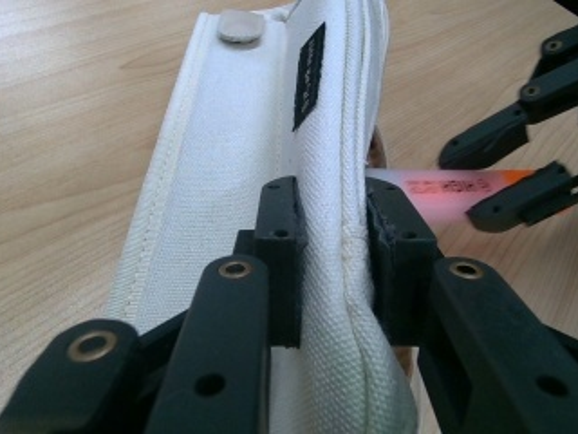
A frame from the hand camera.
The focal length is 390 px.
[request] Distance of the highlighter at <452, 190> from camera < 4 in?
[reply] No
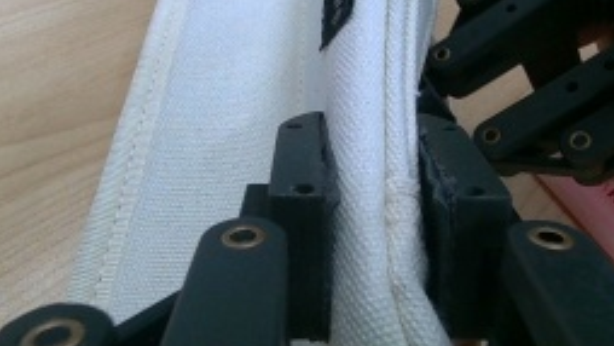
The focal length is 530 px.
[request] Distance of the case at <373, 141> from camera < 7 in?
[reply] Yes
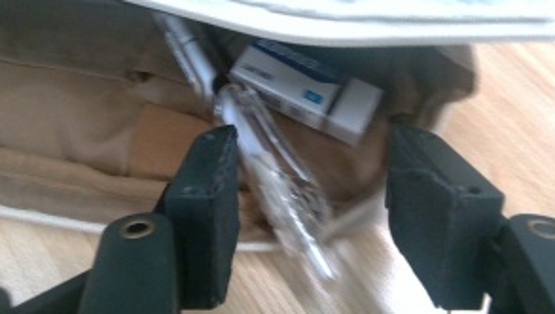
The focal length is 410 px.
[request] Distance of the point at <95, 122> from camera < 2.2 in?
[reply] No
